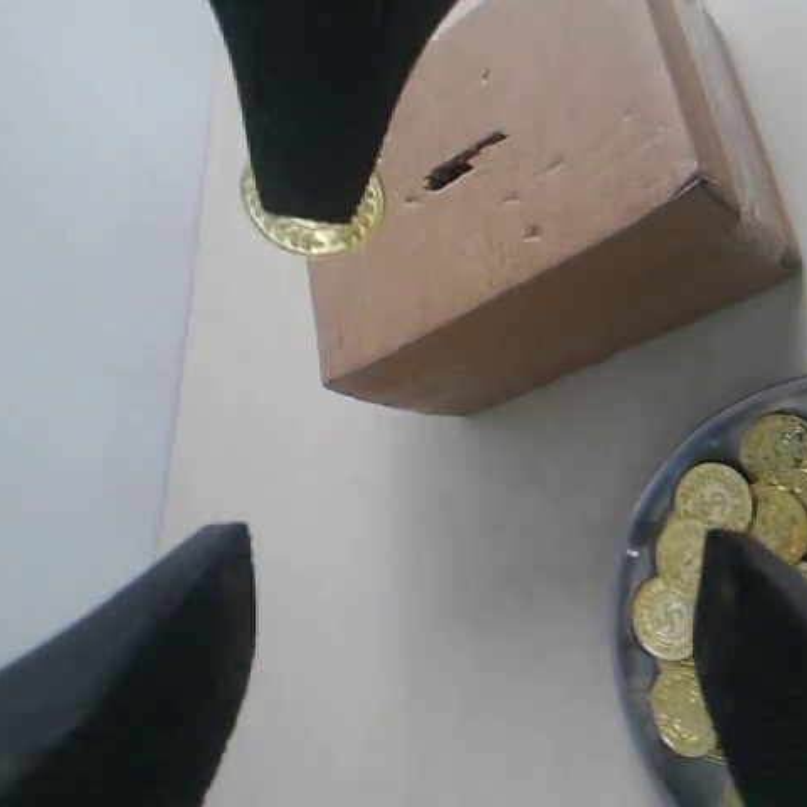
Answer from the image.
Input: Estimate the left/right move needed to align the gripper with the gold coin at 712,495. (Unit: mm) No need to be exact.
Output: Right 97 mm
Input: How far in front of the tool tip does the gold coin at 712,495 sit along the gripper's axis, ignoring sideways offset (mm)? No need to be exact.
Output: 207 mm
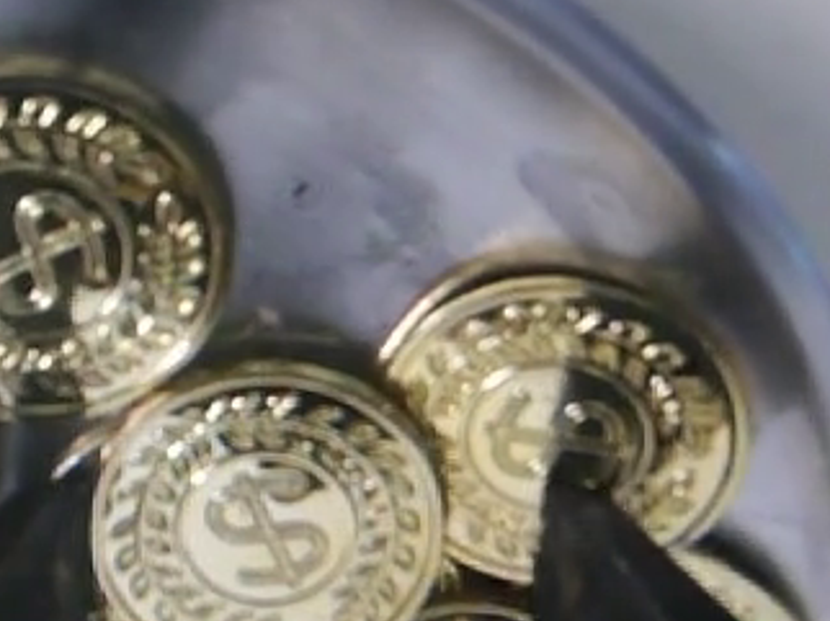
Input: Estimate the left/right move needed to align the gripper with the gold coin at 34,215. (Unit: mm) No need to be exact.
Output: Left 26 mm
